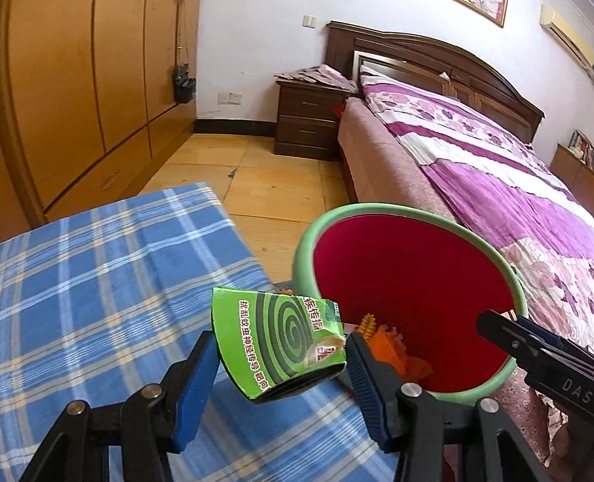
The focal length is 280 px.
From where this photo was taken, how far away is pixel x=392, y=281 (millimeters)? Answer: Measured from the camera, pixel x=392, y=281 is 378 millimeters away.
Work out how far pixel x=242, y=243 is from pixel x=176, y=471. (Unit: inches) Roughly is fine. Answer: The 3D distance between pixel x=242, y=243 and pixel x=176, y=471 comes to 9 inches.
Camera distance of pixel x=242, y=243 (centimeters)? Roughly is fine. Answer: Measured from the camera, pixel x=242, y=243 is 28 centimeters away.
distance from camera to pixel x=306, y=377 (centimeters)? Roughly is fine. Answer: Relative to the camera, pixel x=306, y=377 sits at a depth of 11 centimeters.
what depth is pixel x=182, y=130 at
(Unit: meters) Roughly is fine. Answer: Pixel x=182, y=130 appears at a camera distance of 1.71 meters.
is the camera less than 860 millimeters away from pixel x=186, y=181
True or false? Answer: False
